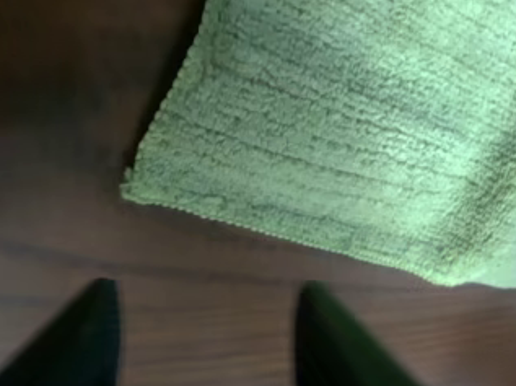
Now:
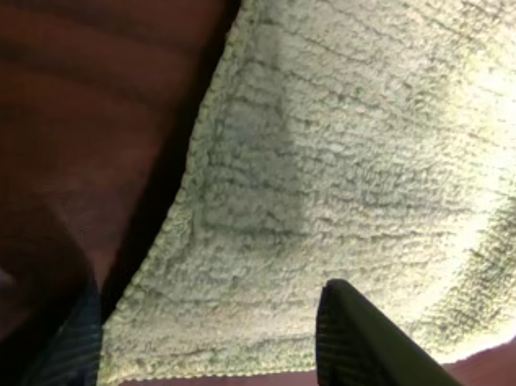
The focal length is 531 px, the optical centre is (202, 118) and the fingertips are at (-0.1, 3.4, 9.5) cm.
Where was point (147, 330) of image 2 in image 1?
[171, 154]
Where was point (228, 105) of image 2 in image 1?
out of view
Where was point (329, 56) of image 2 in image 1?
out of view
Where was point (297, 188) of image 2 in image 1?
[288, 56]
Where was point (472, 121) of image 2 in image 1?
[456, 45]
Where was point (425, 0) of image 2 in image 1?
out of view
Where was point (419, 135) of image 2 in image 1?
[402, 46]
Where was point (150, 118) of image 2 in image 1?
out of view
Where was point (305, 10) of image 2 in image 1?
out of view
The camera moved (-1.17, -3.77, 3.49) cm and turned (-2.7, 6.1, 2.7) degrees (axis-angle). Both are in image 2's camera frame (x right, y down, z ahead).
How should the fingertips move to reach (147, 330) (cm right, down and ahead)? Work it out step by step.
In image 1: (171, 154)
Lens distortion: small
Without the rotation = (171, 154) rotated by (2.7, -6.1, -2.7) degrees = (115, 132)
Parallax in y = 132 − 330 = -198 px
Pixels from centre = 132 − 118 = 14 px
Depth = (focal length × move down − pixels from centre × move ahead) / parallax = (531 × (-3.77) − 14 × 3.49) / (-198) = (-2001.87 − 48.86) / (-198) = -2050.73 / (-198) = 10.4 cm
Right of the camera = (x − centre x) × depth / focal length = (147 − 202) × 10.4 / 531 = -1.1 cm
Down from the camera = (y − centre y) × depth / focal length = (330 − 118) × 10.4 / 531 = 4.2 cm
From the fingertips = (right, down, depth) − fingertips = (-1.1, 4.2, 10.4) − (-0.1, 3.4, 9.5) = (-1.0, 0.8, 0.9) cm
Would the fingertips close on that exact spot? maybe
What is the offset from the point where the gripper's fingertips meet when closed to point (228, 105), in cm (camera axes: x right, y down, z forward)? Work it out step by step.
In image 1: out of view, so can't triangulate
Estimated depth ≈ 9.9 cm
Right of the camera = (x − centre x) × depth / focal length = (228 − 202) × 9.9 / 531 = 0.5 cm
Down from the camera = (y − centre y) × depth / focal length = (105 − 118) × 9.9 / 531 = -0.2 cm
From the fingertips = (right, down, depth) − fingertips = (0.5, -0.2, 9.9) − (-0.1, 3.4, 9.5) = (0.6, -3.6, 0.4) cm
Would the fingertips close on that exact spot? no
